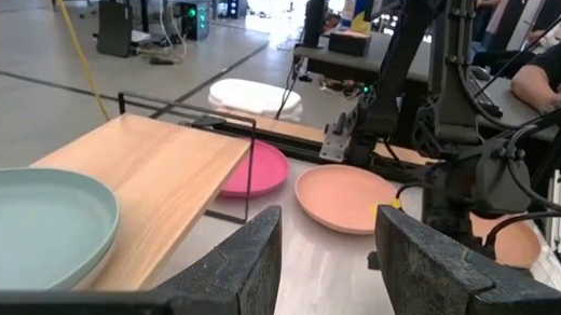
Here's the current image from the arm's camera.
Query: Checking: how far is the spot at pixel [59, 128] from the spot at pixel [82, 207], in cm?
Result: 236.5 centimetres
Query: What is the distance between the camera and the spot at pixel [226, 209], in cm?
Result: 57.7 centimetres
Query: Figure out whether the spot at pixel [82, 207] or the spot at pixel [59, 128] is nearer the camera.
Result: the spot at pixel [82, 207]
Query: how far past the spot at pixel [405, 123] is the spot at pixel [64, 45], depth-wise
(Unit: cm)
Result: 270.4 centimetres
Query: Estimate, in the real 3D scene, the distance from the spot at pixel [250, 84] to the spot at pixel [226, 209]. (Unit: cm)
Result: 124.2 centimetres
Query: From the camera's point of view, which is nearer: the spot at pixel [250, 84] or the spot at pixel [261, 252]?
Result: the spot at pixel [261, 252]
